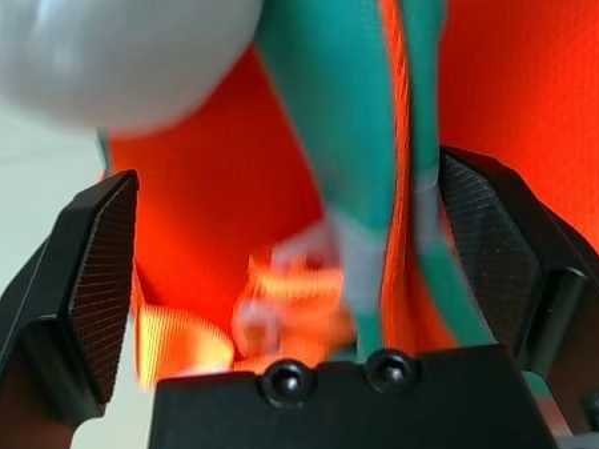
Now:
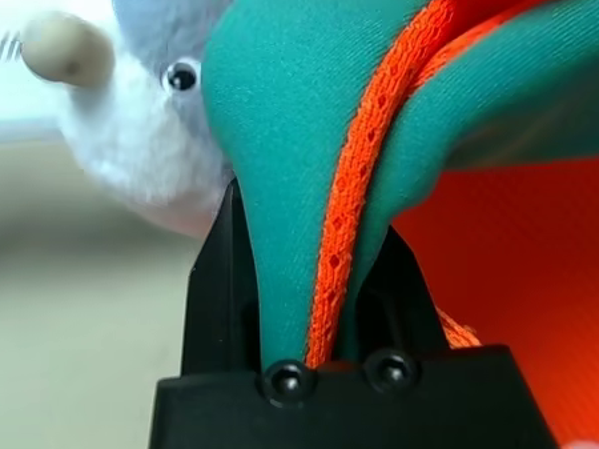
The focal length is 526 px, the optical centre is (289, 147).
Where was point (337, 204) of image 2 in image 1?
moved
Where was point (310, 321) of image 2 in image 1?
moved
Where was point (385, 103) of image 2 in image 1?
moved
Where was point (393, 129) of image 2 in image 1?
moved
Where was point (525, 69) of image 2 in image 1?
moved
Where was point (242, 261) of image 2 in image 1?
on the gripper
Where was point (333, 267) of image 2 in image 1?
moved
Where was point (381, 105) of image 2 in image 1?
moved
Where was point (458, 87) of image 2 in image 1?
moved
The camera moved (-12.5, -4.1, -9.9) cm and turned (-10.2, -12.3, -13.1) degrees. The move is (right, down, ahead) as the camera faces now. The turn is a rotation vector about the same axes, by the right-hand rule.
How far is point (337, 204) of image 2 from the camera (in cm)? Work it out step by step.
Same point in image 1: it moved, so can't triangulate
Depth by eye ≈ 7.7 cm
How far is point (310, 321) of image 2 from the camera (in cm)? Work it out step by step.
Same point in image 1: it moved, so can't triangulate
Depth by eye ≈ 7.8 cm
